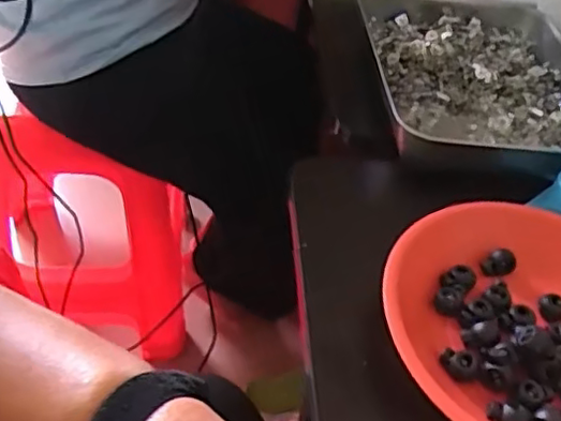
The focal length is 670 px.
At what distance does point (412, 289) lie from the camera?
41.4cm

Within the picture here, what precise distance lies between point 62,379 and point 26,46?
622mm

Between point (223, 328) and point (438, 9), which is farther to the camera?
point (223, 328)

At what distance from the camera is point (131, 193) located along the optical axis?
3.110ft

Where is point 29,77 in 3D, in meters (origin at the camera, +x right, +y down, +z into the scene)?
(-0.309, -0.164, 0.833)

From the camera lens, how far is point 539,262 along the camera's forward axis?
1.452 feet

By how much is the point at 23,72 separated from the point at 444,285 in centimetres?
62.9

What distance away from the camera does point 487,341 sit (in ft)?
1.26

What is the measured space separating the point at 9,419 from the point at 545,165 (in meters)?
0.39

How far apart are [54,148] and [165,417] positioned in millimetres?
731

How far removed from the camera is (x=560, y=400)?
0.37 meters

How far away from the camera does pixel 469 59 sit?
61.6 cm

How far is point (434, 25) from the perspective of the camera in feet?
2.13

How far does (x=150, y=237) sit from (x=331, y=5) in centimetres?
45.7

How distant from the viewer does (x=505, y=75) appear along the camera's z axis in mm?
617

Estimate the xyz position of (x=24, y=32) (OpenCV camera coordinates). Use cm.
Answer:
(-30.3, -21.1, 79.9)

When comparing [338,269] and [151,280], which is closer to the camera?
[338,269]

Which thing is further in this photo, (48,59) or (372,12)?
(48,59)

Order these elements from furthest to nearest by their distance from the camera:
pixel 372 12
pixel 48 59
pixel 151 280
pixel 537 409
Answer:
pixel 151 280 → pixel 48 59 → pixel 372 12 → pixel 537 409

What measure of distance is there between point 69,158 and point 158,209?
142 millimetres

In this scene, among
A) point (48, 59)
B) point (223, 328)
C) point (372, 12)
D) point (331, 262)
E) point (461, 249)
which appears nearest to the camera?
point (461, 249)

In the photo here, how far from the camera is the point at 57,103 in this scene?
2.823 ft

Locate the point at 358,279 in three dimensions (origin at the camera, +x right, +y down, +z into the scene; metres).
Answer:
(0.069, 0.060, 0.585)
